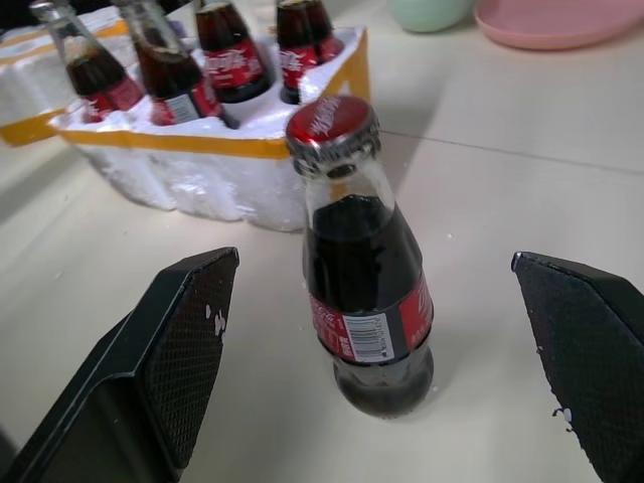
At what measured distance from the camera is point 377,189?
0.138 m

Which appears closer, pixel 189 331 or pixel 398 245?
pixel 189 331

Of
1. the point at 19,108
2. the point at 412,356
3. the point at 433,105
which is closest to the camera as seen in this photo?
the point at 412,356

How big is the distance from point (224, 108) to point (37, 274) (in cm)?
25.5

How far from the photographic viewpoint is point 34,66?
0.529 m

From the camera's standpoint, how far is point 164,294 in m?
0.070

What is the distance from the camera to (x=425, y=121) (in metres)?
0.409

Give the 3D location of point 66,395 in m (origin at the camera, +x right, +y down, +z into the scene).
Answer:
(-0.035, 0.022, 0.054)

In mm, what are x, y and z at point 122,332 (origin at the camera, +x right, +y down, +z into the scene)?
(-31, 15, 63)

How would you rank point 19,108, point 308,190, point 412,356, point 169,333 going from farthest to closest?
point 19,108, point 412,356, point 308,190, point 169,333

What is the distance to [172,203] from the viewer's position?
1.212 ft

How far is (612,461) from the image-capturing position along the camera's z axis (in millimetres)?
65

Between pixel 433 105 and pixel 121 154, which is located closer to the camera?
pixel 121 154

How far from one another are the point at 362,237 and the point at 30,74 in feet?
1.976

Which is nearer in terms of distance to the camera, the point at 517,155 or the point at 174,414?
the point at 174,414

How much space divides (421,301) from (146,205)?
0.347 metres

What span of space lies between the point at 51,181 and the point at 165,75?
1.047ft

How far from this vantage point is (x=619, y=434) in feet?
0.209

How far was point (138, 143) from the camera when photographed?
0.311 metres

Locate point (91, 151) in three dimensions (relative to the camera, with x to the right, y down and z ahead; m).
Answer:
(-0.198, -0.076, 0.344)

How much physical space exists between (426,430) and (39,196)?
20.21 inches

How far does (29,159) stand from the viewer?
0.557 meters

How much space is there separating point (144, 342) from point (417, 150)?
35.8cm
